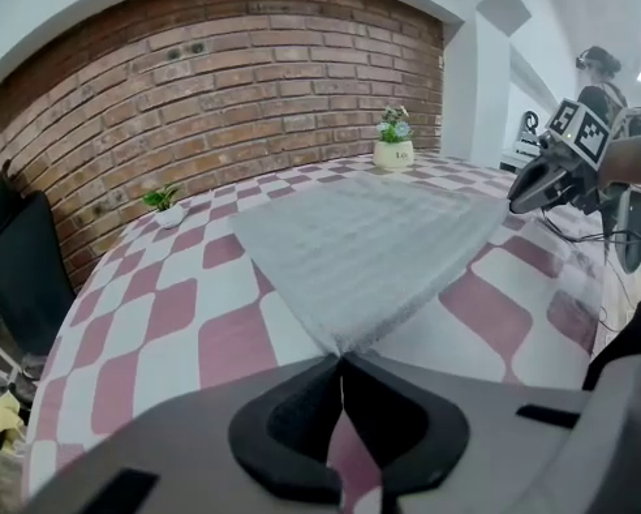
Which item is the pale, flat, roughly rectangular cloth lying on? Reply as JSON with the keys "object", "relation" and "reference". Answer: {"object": "pale cloth", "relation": "on", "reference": "checkered tablecloth"}
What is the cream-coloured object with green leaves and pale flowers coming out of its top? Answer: It is a flower pot holding a small plant.
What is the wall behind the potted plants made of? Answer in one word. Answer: Brick
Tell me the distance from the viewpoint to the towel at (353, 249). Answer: 21.1 cm
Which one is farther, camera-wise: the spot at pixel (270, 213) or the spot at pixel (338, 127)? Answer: the spot at pixel (338, 127)
